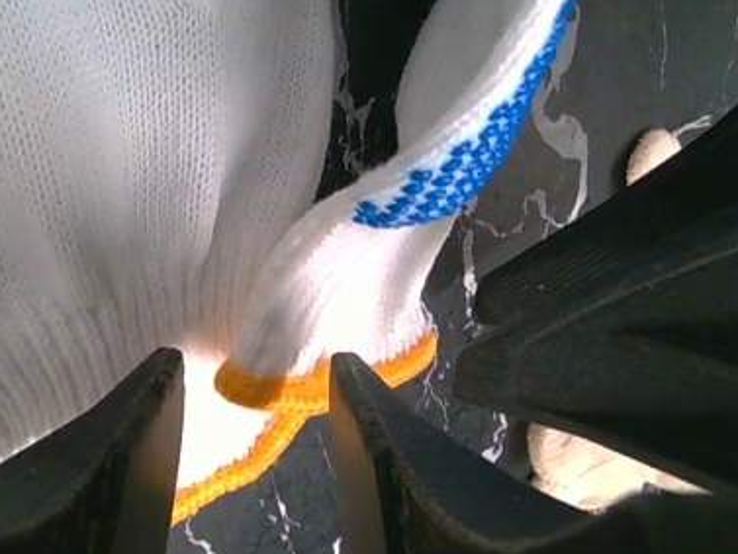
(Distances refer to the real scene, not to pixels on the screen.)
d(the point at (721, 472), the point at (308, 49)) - 113 mm.
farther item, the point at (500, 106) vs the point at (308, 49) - The point at (308, 49).
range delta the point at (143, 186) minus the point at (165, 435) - 23 mm.
